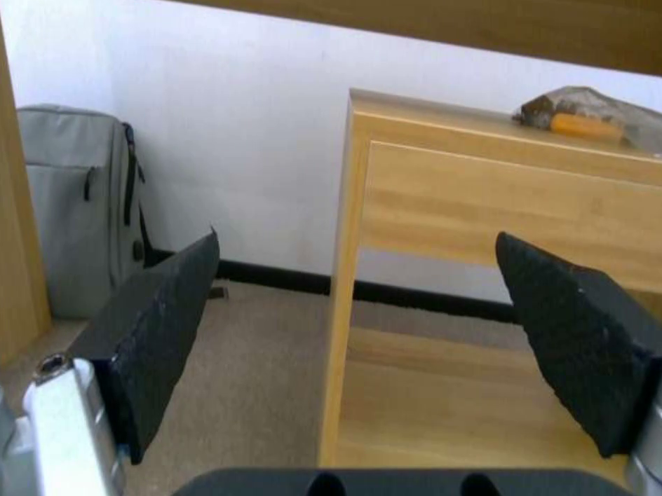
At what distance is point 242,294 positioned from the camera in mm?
1050

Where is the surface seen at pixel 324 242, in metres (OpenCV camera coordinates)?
(-0.023, -0.014, 1.051)

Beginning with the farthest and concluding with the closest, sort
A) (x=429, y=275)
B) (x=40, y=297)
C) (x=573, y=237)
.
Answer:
(x=429, y=275)
(x=40, y=297)
(x=573, y=237)

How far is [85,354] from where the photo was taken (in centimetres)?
7.6

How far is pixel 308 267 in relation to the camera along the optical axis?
3.531 feet

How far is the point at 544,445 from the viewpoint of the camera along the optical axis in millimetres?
632

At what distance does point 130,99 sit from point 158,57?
127mm

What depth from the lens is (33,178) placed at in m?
0.813

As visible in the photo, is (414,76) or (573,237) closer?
(573,237)

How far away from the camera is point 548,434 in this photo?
652 millimetres

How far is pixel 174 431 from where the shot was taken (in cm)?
65.8

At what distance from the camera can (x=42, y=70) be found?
929mm

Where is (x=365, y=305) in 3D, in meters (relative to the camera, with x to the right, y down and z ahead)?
(0.107, 0.135, 1.079)

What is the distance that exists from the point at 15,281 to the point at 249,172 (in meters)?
0.562

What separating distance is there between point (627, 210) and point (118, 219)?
0.983 m

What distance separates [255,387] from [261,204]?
0.418 m

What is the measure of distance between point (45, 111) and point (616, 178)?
3.738 ft

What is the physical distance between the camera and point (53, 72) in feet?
3.050

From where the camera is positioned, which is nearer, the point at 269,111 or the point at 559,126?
the point at 559,126

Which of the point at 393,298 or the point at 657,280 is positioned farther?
the point at 393,298

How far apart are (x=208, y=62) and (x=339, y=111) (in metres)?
0.366

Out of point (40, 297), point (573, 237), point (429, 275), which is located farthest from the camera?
point (429, 275)

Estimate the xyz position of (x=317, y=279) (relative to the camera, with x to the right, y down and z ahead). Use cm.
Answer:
(-4.6, 7.5, 108.3)
